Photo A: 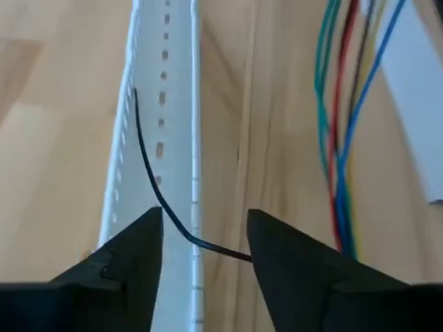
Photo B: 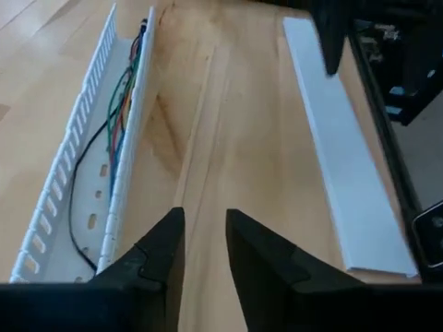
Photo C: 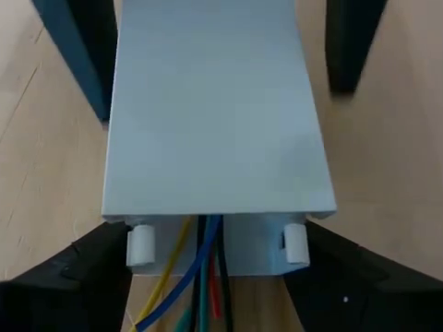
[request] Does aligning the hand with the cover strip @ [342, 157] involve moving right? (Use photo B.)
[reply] Yes
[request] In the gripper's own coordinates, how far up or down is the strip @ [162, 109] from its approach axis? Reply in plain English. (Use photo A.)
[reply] Offset is 0.017m up.
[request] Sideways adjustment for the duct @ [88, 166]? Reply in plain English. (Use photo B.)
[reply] 0.091m to the left or so.
